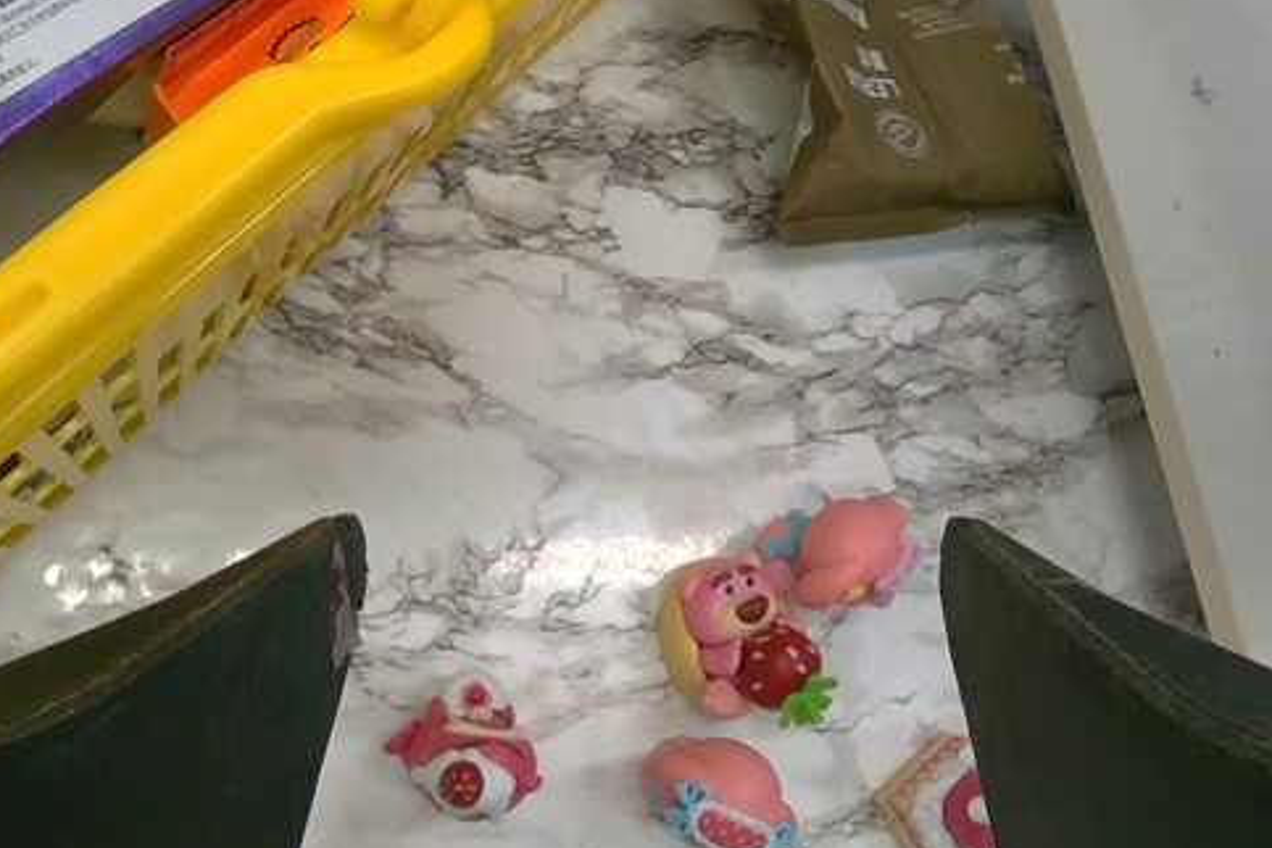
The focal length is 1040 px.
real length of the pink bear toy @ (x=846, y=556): 2.4 inches.
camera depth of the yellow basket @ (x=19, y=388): 5.0 inches.
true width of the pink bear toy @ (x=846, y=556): 1.6 inches.
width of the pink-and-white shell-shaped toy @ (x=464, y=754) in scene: 1.4 inches.
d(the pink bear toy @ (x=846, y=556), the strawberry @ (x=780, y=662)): 1.9 inches.
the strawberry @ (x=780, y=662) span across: 1.5 inches.
